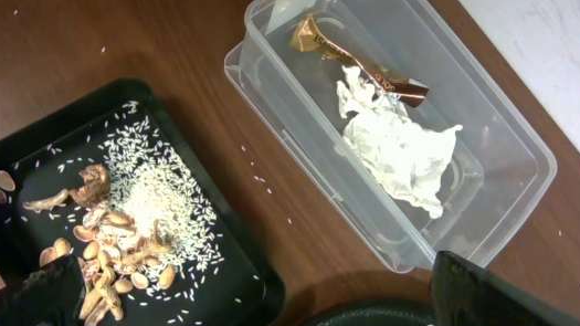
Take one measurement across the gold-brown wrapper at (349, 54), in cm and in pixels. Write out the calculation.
Actual span ≈ 16.8 cm
Edge pixels: (297, 28), (425, 93)
Apparent span = sqrt((425 - 297)^2 + (93 - 28)^2) = 144 px
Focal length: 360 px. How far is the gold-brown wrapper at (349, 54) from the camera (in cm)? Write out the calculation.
Distance from the camera = focal length * actual span / apparent span = 360 * 16.8 / 144 = 42.0 cm
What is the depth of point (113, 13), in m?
0.40
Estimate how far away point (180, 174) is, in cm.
37.4
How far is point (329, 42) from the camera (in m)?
0.42
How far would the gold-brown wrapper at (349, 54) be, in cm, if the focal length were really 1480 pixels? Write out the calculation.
Distance from the camera = focal length * actual span / apparent span = 1480 * 16.8 / 144 = 172.7 cm
